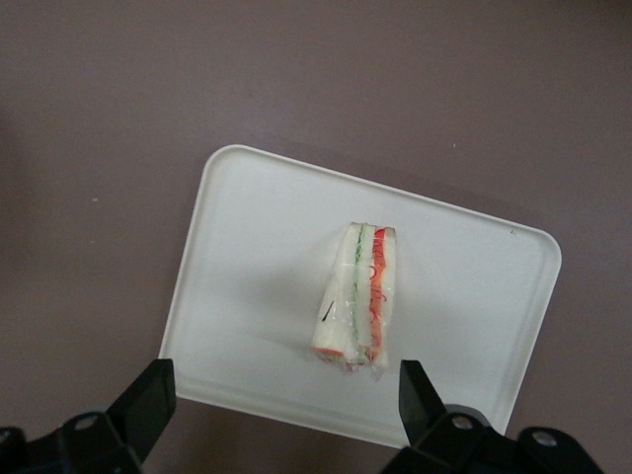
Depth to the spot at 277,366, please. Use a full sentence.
The photo places the spot at 277,366 at a depth of 40.4 centimetres.
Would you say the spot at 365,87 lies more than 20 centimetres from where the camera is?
yes
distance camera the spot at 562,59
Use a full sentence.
In this image, the depth of the spot at 562,59 is roughly 38.6 centimetres.
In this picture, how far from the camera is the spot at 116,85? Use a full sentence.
The distance from the camera to the spot at 116,85 comes out to 37.2 centimetres.
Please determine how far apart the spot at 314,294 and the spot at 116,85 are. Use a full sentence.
The spot at 116,85 lies at a distance from the spot at 314,294 of about 28.5 centimetres.
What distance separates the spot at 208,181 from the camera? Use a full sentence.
By my estimate, the spot at 208,181 is 38.0 centimetres from the camera.
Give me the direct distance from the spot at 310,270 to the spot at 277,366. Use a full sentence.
The estimated distance from the spot at 277,366 to the spot at 310,270 is 10.9 centimetres.
